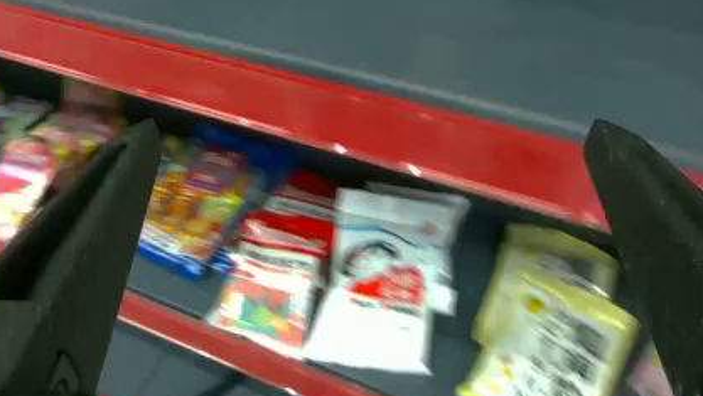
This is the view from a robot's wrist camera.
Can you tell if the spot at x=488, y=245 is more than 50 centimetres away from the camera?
Yes
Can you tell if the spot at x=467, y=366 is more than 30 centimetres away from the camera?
Yes
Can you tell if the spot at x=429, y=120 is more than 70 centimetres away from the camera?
No
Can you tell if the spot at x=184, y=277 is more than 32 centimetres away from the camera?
Yes
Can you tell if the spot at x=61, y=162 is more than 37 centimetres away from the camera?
Yes
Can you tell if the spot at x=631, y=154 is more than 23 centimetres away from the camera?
No
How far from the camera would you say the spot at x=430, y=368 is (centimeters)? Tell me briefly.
It's roughly 65.3 centimetres from the lens.
